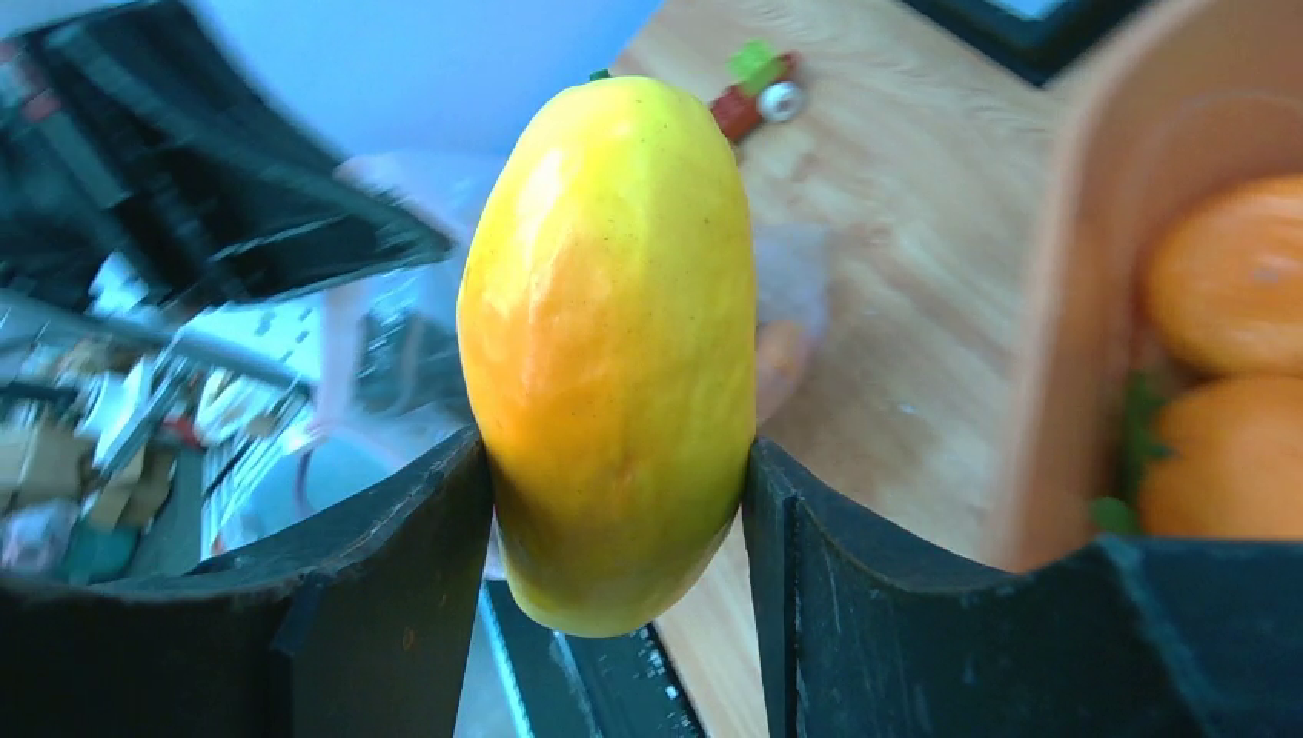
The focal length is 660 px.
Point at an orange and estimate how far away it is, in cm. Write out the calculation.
Position in the image: (1223, 280)
Edge pixels: (1223, 192), (1223, 374)
Span in pixels = 374 − 192 = 182 px
True span ≈ 7.2 cm
Depth = focal length × true span / span in pixels = 660 × 7.2 / 182 = 26.1 cm
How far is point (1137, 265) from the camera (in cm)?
26.1
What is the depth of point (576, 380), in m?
0.108
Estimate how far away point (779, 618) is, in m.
0.098
